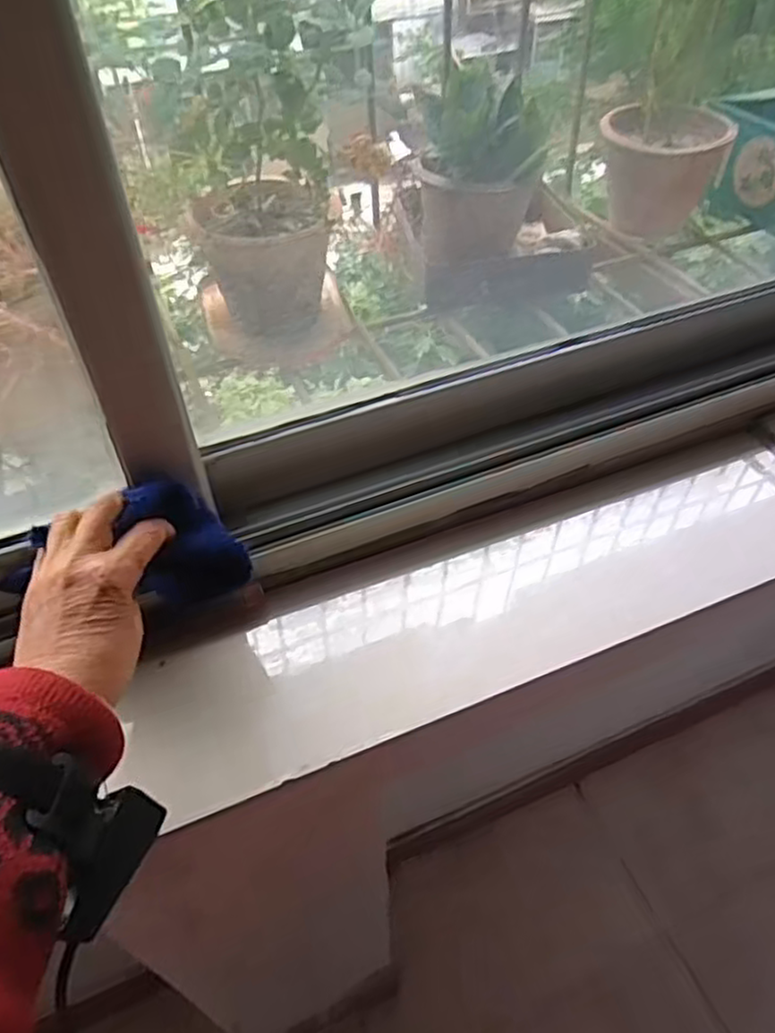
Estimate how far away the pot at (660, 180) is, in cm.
99.6
